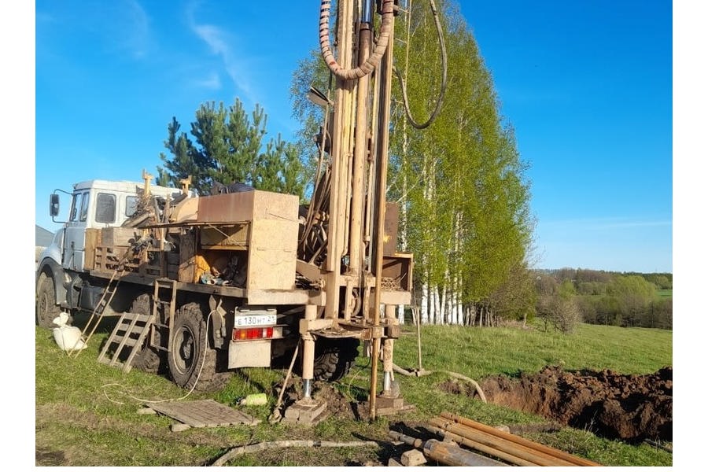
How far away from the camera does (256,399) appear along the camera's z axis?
20.0 ft

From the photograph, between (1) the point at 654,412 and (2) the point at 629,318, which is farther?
(2) the point at 629,318

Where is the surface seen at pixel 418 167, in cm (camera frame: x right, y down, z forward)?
(189, -198, 1675)

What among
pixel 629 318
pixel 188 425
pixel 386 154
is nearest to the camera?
pixel 188 425

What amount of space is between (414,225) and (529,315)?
860 centimetres

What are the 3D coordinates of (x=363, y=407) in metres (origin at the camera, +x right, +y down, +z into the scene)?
(0.10, 1.75, 5.86)

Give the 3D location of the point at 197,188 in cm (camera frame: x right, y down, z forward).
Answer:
(-495, -151, 1827)

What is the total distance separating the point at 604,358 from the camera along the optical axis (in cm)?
1166

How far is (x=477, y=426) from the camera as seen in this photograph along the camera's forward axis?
498 centimetres

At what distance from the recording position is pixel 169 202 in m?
9.32

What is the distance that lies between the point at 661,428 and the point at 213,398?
4.80 meters

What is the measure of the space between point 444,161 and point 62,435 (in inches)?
532

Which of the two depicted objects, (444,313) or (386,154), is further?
(444,313)

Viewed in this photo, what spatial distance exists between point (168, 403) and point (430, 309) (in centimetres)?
1262

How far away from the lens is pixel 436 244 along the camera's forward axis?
16.2m

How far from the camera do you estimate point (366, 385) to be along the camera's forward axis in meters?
7.12

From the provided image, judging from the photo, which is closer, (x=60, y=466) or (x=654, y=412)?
(x=60, y=466)

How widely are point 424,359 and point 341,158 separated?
4.33 meters

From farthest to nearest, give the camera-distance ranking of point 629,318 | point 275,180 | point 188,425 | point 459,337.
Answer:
point 629,318 → point 275,180 → point 459,337 → point 188,425

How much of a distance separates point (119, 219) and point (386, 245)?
236 inches

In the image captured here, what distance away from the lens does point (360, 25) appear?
640 centimetres

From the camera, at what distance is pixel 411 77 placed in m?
16.1

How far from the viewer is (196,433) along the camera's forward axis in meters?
5.12
